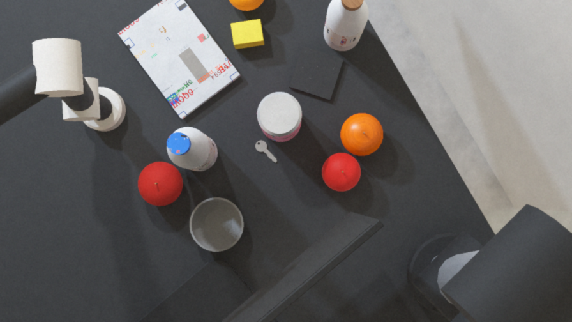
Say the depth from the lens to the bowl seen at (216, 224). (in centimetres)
125

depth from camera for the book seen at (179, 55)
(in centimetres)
126

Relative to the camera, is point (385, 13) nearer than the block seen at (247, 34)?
no

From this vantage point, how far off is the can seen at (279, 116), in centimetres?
114

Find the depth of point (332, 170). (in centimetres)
121

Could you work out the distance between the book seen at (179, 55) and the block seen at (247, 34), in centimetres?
12

